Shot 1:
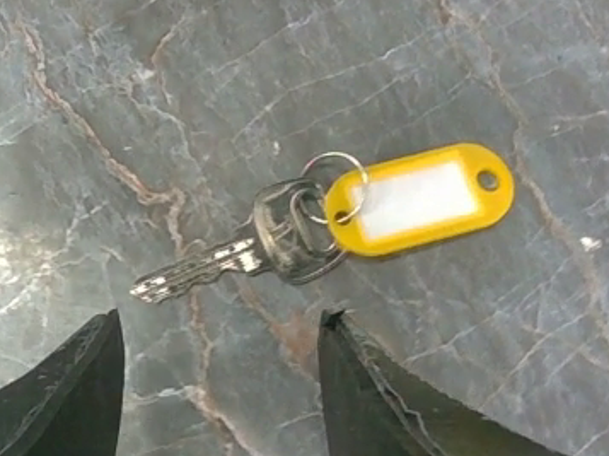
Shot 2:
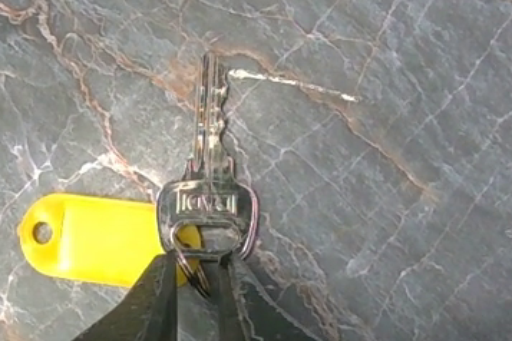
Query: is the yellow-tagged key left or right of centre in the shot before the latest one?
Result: right
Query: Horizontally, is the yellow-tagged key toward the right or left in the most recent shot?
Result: left
